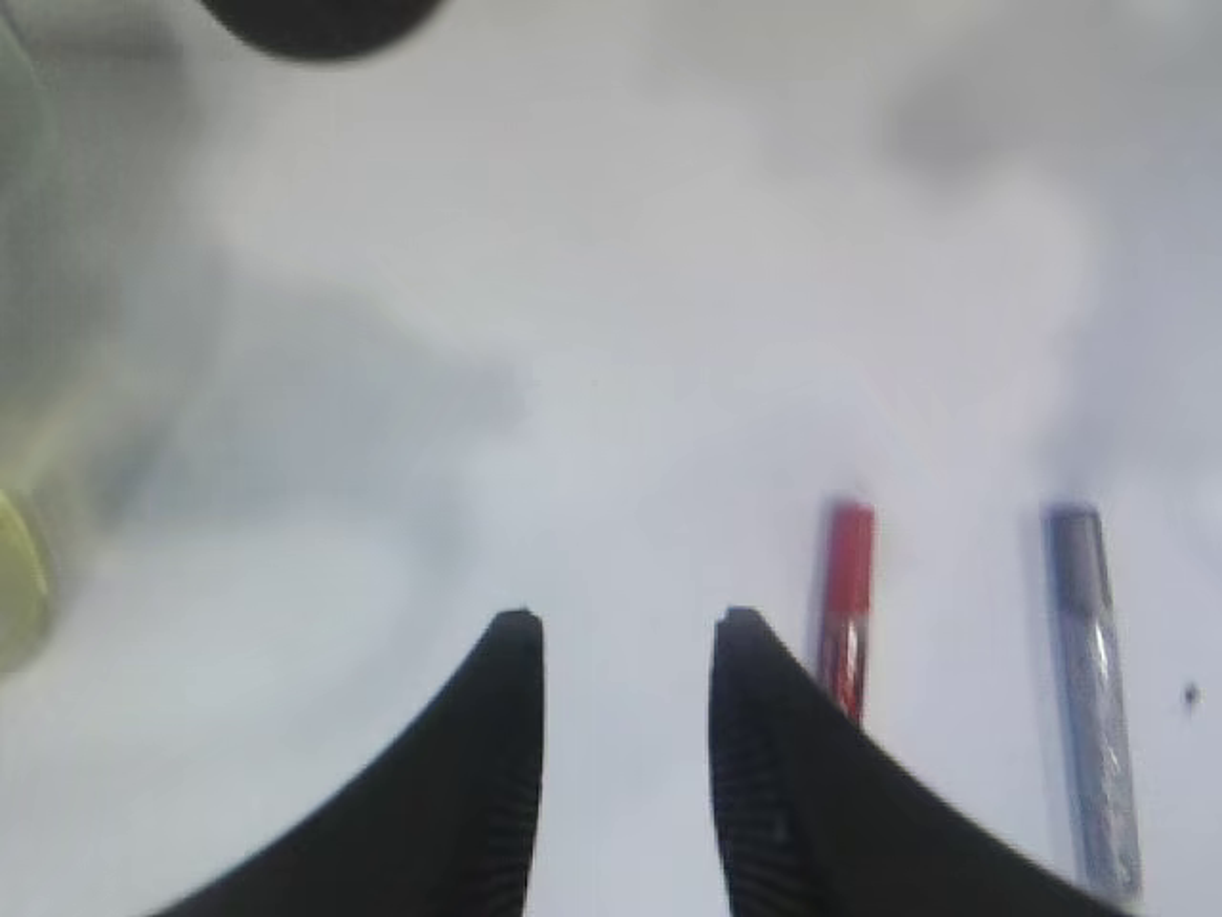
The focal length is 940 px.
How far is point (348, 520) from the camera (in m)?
0.271
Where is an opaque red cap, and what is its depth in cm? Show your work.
Pixel: (850, 539)
Edge pixels: (847, 614), (852, 504)
Apparent span = √((852 - 847)² + (614 - 504)²) = 110 px
True span ≈ 3.2 cm
Depth = focal length · true span / apparent span = 940 · 3.2 / 110 = 27.3 cm
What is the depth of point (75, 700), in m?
0.264
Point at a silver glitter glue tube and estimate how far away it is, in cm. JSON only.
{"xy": [1093, 686], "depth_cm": 27.9}
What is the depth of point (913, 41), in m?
0.288
